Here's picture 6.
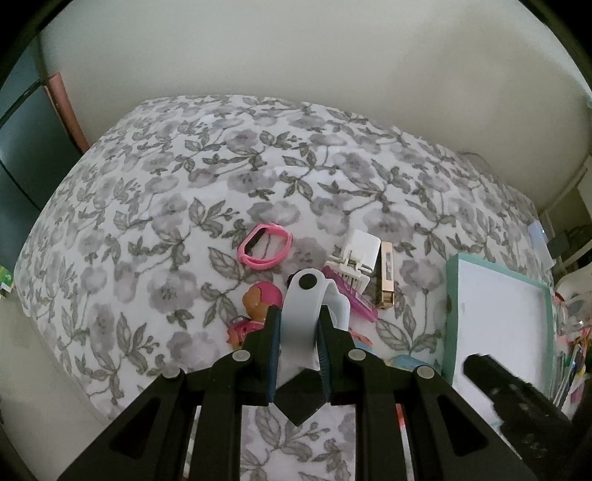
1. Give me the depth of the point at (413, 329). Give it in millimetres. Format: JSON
{"value_mm": 229}
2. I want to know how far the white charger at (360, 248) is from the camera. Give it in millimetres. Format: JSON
{"value_mm": 245}
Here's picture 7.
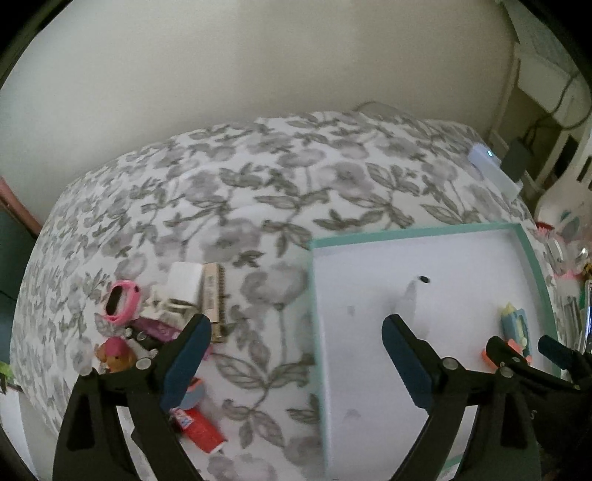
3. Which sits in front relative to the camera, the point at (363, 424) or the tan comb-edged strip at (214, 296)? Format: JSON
{"value": "point at (363, 424)"}
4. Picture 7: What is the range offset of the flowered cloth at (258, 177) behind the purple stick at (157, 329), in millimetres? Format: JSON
{"value_mm": 119}
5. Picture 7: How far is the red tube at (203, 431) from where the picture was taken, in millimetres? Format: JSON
{"value_mm": 141}
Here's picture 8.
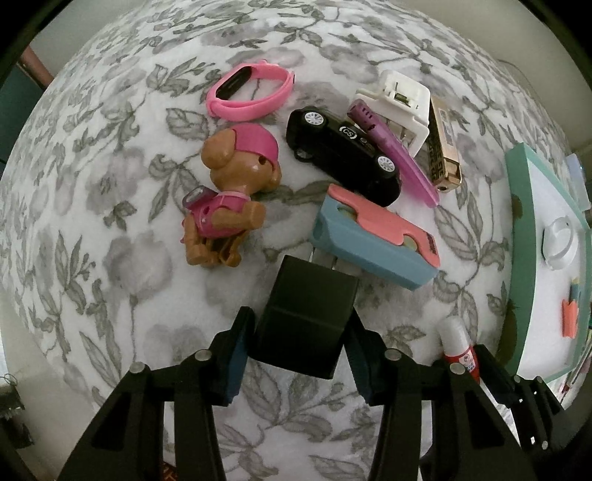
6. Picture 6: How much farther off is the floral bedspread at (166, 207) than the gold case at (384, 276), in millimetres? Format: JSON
{"value_mm": 58}
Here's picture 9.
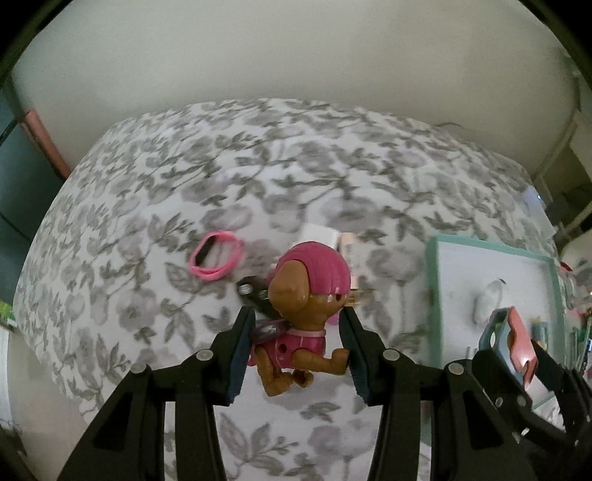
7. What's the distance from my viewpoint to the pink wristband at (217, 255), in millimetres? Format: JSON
{"value_mm": 252}
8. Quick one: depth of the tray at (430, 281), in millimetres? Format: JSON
{"value_mm": 217}
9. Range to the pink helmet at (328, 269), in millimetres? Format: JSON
{"value_mm": 96}
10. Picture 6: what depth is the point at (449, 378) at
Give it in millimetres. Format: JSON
{"value_mm": 180}
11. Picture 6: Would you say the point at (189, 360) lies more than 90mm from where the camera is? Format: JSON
{"value": true}
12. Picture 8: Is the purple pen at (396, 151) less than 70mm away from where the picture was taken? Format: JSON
{"value": false}
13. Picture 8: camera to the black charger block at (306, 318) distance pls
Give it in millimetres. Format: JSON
{"value_mm": 96}
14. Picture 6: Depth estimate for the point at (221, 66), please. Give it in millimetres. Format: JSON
{"value_mm": 416}
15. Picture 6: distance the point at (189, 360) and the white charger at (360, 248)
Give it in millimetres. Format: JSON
{"value_mm": 225}
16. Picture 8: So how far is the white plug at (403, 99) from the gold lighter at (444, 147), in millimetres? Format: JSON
{"value_mm": 48}
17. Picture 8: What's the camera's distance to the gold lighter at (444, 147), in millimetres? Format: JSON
{"value_mm": 116}
